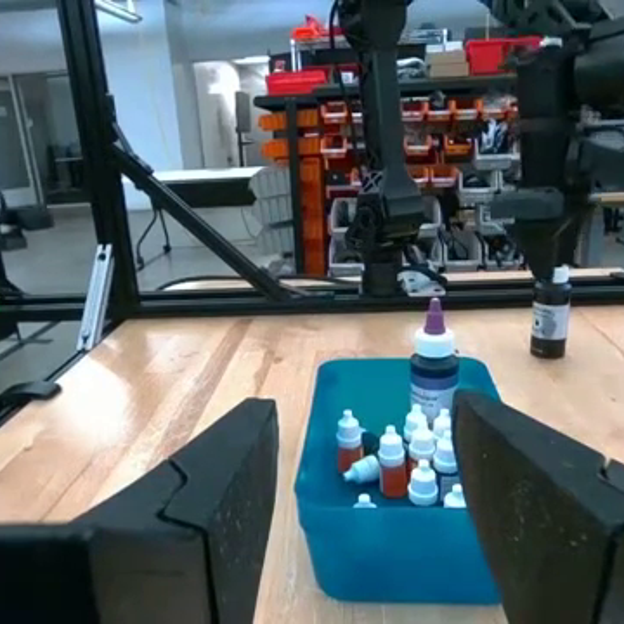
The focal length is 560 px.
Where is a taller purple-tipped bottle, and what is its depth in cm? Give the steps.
Pixel: (435, 364)
Opposite edges: (435, 299), (435, 416)
Size in the image = 416 - 299 = 117 px
True size ~ 8.5 cm
Distance = focal length * true size / size in the image = 560 * 8.5 / 117 = 40.7 cm
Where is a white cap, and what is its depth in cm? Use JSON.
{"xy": [423, 479], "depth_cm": 35.5}
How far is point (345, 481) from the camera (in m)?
0.40
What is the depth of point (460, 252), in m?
2.87
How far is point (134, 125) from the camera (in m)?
4.63
